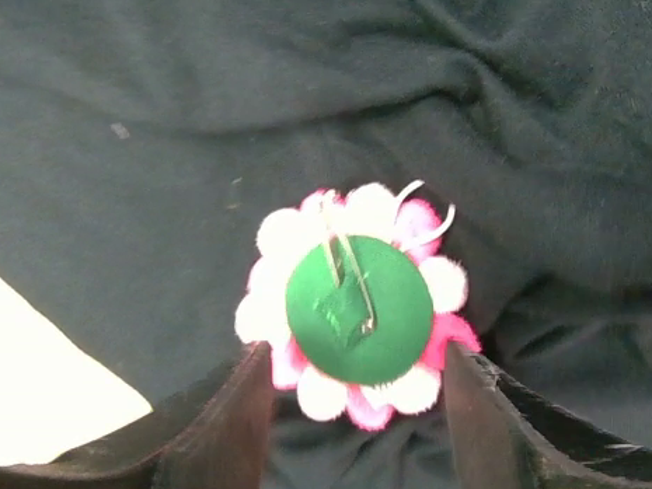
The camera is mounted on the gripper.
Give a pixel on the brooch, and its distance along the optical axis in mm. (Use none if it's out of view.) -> (x=352, y=308), 148 millimeters
